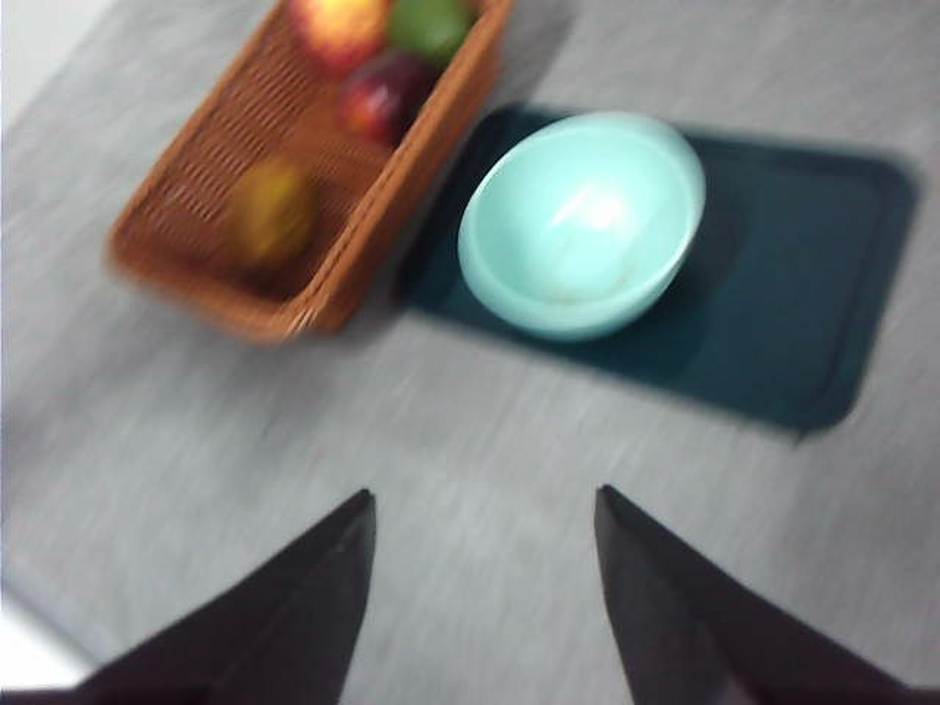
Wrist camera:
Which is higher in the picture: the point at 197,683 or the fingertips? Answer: the fingertips
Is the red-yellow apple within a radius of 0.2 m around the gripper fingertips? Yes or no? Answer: no
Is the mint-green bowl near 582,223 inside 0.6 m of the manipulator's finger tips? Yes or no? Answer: yes
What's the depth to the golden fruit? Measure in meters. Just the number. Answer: 0.434
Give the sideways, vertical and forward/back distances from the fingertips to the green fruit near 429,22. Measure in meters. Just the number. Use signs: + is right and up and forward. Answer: -0.034, 0.114, 0.374
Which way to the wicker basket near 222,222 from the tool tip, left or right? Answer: left
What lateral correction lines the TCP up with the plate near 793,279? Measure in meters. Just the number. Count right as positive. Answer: 0.162
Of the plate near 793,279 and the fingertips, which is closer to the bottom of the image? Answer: the fingertips
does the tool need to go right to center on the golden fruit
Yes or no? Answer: no
